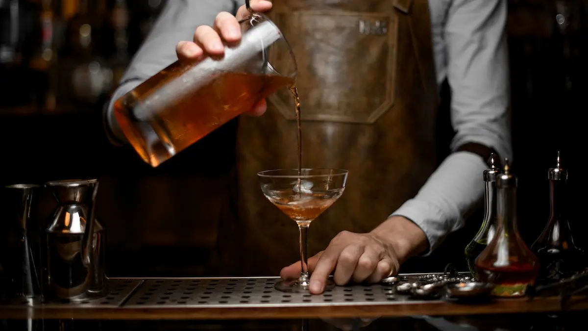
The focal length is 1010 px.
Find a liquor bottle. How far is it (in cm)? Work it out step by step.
Pixel: (506, 246)
Edge pixels: (505, 159), (508, 295)
Apparent size = √((508 − 505)² + (295 − 159)²) = 136 px
Physical size ≈ 17.0 cm
Depth = focal length × physical size / apparent size = 1010 × 17.0 / 136 = 126.2 cm
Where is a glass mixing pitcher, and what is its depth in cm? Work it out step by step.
Pixel: (204, 93)
Edge pixels: (126, 137), (287, 43)
Apparent size = √((287 − 126)² + (137 − 43)²) = 186 px
Physical size ≈ 23.6 cm
Depth = focal length × physical size / apparent size = 1010 × 23.6 / 186 = 128.2 cm
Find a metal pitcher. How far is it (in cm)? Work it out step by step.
Pixel: (76, 242)
Edge pixels: (72, 180), (78, 300)
Apparent size = √((78 − 72)² + (300 − 180)²) = 120 px
Physical size ≈ 15.2 cm
Depth = focal length × physical size / apparent size = 1010 × 15.2 / 120 = 127.9 cm
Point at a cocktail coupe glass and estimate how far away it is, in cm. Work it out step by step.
Pixel: (302, 207)
Edge pixels: (299, 291), (305, 168)
Apparent size = √((305 − 299)² + (291 − 168)²) = 123 px
Physical size ≈ 16.4 cm
Depth = focal length × physical size / apparent size = 1010 × 16.4 / 123 = 134.7 cm
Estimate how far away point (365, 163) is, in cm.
189.5
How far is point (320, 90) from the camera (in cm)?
189.6
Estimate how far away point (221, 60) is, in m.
1.273
